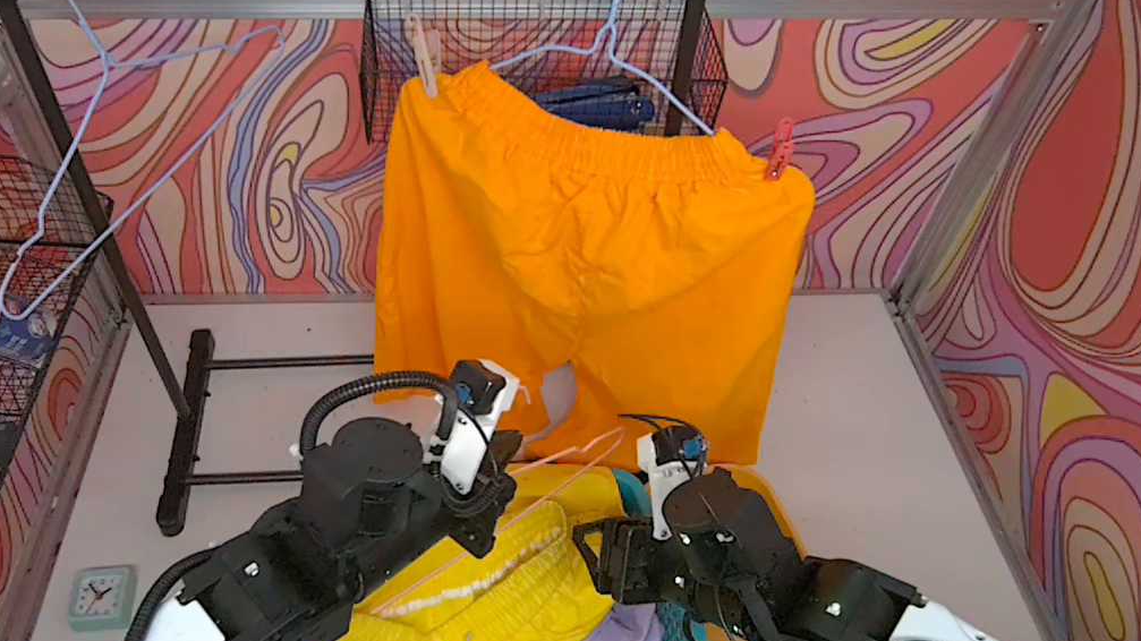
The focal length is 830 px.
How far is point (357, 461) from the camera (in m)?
0.50
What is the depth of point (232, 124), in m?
1.05
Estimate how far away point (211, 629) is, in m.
0.48
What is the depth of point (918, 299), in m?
1.24
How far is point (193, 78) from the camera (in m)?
1.00
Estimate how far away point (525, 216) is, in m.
0.78
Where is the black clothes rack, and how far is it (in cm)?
(192, 480), 102.2 cm
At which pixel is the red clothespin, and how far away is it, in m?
(785, 145), 0.648 m
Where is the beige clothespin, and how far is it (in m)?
(429, 50), 0.763 m
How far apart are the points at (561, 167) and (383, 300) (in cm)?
32.0
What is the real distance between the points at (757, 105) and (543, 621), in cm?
68.0
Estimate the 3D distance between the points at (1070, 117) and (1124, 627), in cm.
56.3
